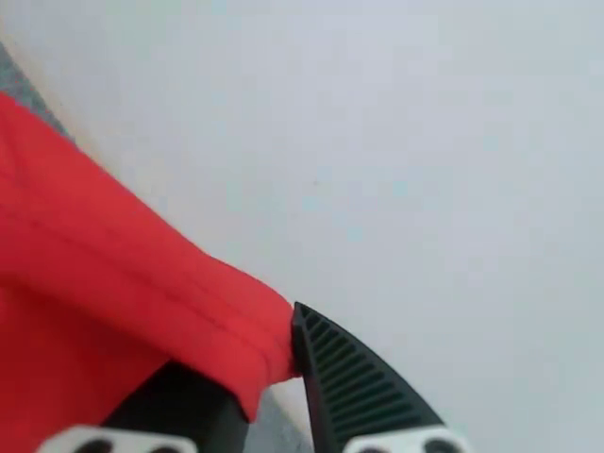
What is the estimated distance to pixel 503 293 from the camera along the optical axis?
0.305 m

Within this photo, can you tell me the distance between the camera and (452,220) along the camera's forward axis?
28.5cm

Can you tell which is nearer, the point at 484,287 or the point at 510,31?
the point at 510,31

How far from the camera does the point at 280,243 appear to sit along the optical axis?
32.8 centimetres

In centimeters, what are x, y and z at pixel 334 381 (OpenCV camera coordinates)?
(0.5, 3.4, 9.4)

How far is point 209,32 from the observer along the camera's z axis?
265 millimetres

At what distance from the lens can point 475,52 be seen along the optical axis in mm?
246

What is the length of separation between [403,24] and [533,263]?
0.178m

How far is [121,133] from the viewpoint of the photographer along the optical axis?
31.2 centimetres

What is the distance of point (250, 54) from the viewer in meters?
0.267

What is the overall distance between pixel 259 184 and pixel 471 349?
0.210 meters

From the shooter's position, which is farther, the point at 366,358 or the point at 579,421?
the point at 579,421

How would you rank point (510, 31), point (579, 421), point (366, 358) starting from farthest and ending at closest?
1. point (579, 421)
2. point (510, 31)
3. point (366, 358)

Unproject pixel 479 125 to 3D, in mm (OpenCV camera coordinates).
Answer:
(103, -62, 260)

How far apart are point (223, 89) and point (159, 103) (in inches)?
1.95

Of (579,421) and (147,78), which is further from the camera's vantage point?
(579,421)

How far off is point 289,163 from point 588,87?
18.4 centimetres

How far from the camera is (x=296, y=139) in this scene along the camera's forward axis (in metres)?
0.282

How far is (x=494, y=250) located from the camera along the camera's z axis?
290 mm

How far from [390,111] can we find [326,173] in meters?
0.057

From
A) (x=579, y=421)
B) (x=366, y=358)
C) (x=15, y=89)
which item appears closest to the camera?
(x=366, y=358)

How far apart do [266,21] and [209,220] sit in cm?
15.1

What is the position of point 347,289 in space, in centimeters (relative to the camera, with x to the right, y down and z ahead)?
(2.9, 4.9, 33.6)
